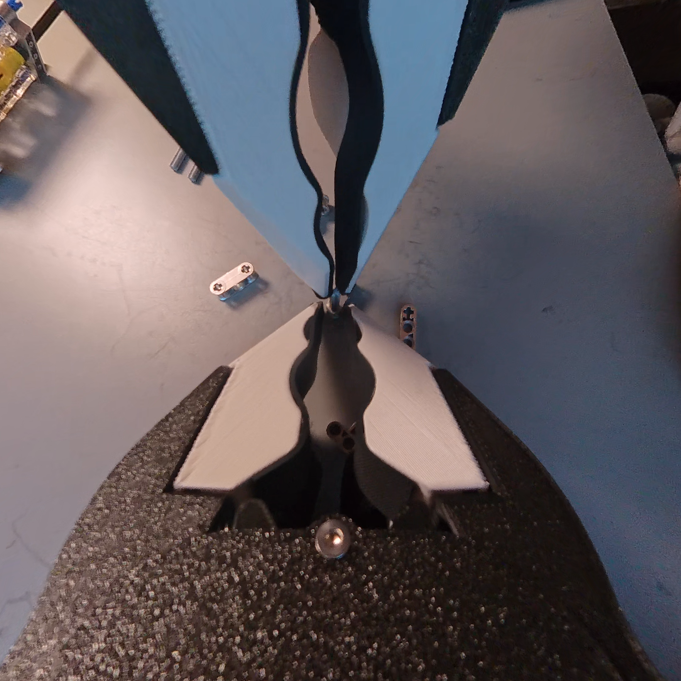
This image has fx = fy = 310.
what is distance of point x=269, y=229 to the camera
[cm] Answer: 9.0
How far from the camera would you say point x=373, y=71 is (cm)? Answer: 6.8
Need to know if point x=631, y=176 is further from the camera than point x=545, y=381. Reply YES or NO. Answer: YES
Taking depth into account, what's the distance between point x=631, y=176 and the light grey plastic beam located at x=235, y=286 (cm)? Answer: 22.9
